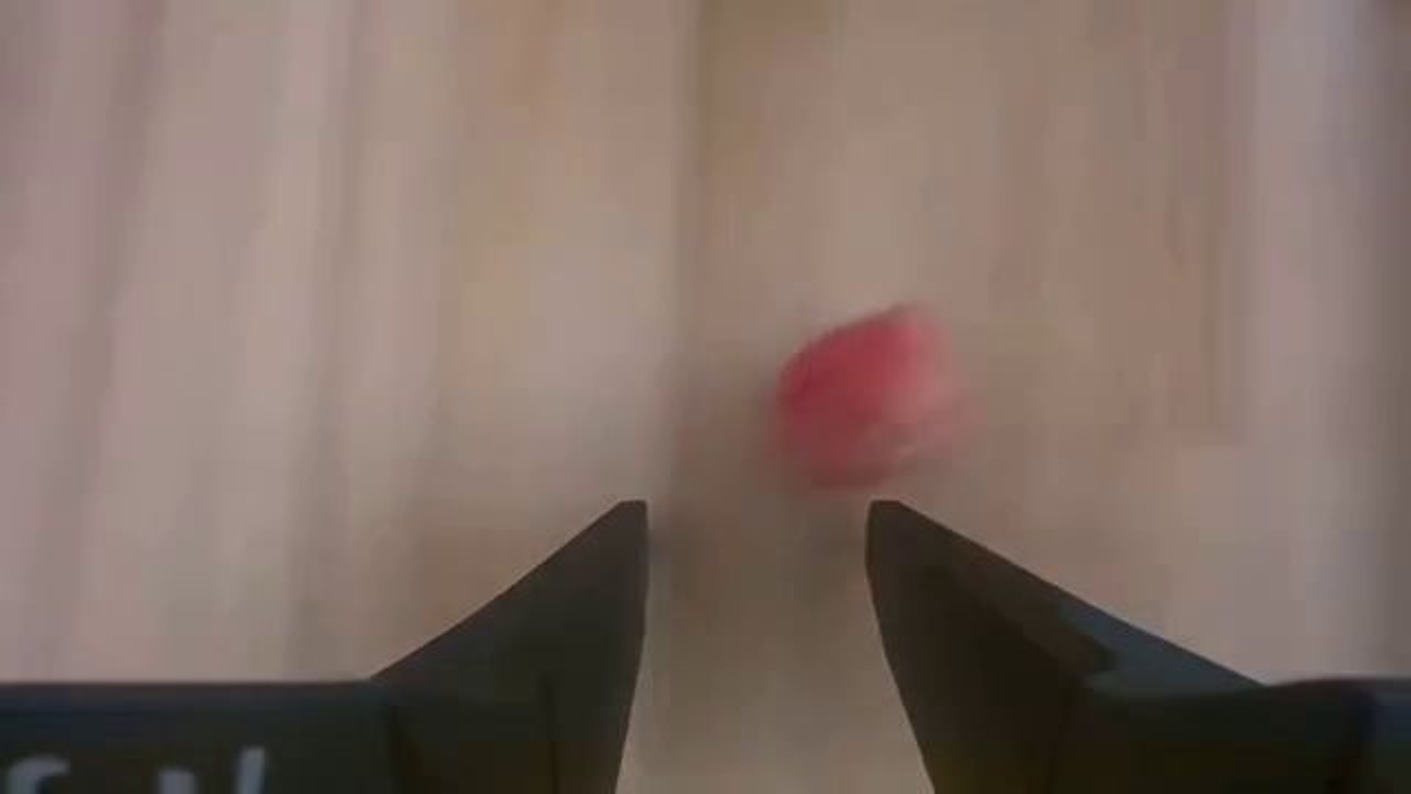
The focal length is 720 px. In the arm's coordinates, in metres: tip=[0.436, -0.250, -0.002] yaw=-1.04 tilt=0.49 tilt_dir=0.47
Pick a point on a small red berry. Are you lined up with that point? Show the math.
Small red berry: pixel (867, 398)
Where the gripper would land: (763, 522)
Offset right in the image: about 0.017 m
Offset up in the image: about 0.021 m
Image right, in the arm's axes = (cos(yaw), sin(yaw)) = (cos(-1.04), sin(-1.04)) = (0.506, -0.862)
Image up, in the arm's axes = (-sin(yaw), cos(yaw)) = (0.862, 0.506)
Move = offset right * image right + offset up * image up = 0.017 * (0.506, -0.862) + 0.021 * (0.862, 0.506) = (0.027, -0.004) m
Target = tip + move = (0.436, -0.250) + (0.027, -0.004) = (0.463, -0.254) m
Distance to move = sqrt(0.027^2 + (-0.004)^2) = 0.027 m
Lined up (within 0.02 m)? 0.027 >= 0.02, so no
